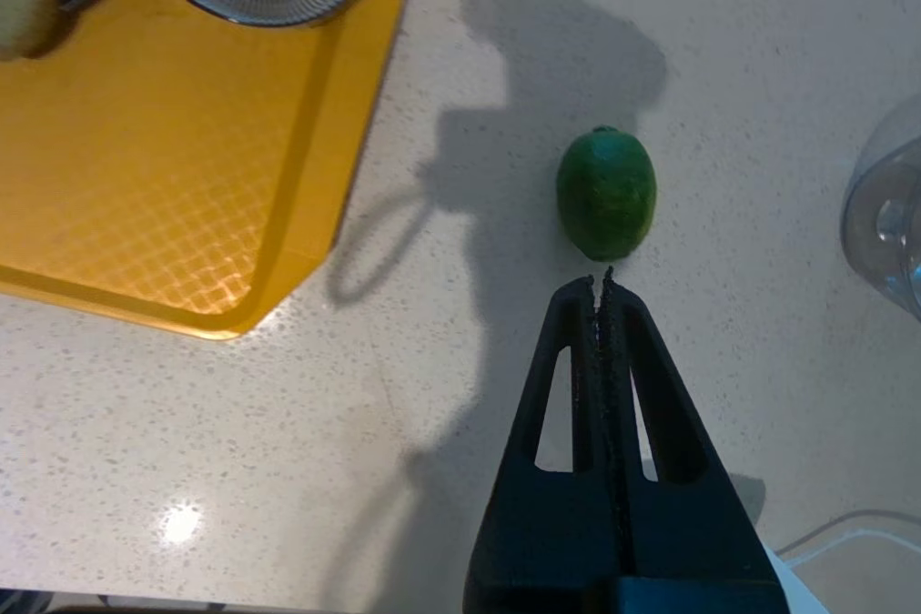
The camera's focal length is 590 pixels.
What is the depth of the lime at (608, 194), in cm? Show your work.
Actual size: about 6.2 cm
Edges: (556, 194), (656, 194)
Size in the image = 656 - 556 = 100 px
Distance from the camera = focal length * actual size / size in the image = 590 * 6.2 / 100 = 36.6 cm
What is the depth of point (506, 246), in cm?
40.4
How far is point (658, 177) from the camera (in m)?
0.427
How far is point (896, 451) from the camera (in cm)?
57.4
